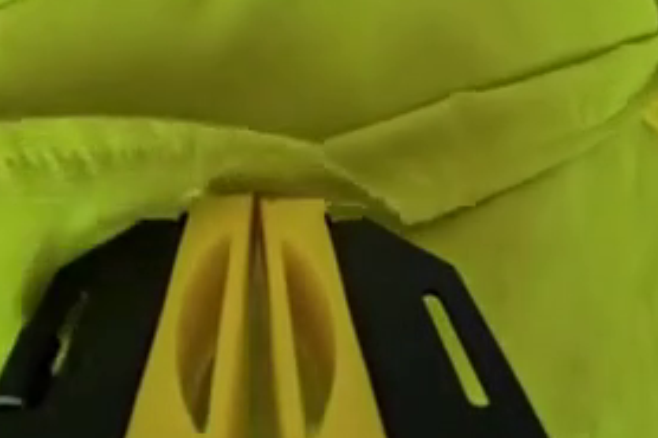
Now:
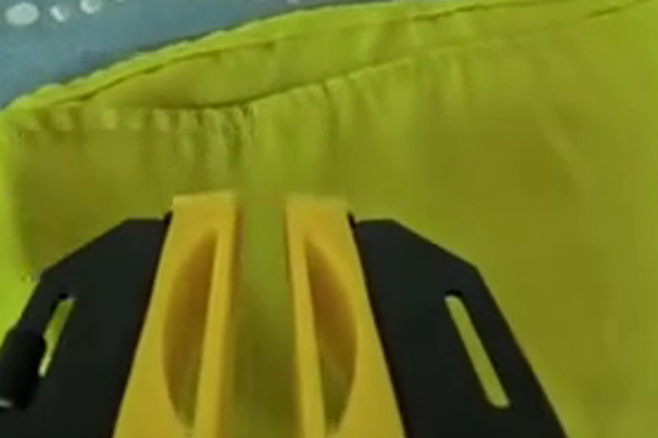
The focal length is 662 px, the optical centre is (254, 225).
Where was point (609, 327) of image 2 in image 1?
[517, 292]
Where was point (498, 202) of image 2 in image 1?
[424, 154]
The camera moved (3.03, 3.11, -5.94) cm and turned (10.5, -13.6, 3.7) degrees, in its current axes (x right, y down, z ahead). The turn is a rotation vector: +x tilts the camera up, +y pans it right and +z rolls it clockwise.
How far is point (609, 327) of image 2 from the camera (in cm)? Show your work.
Match in image 1: (517, 292)
Lens distortion: too large to triangulate
Depth ≈ 41.5 cm
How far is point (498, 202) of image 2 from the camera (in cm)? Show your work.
Match in image 1: (424, 154)
Lens distortion: too large to triangulate
Depth ≈ 41.1 cm
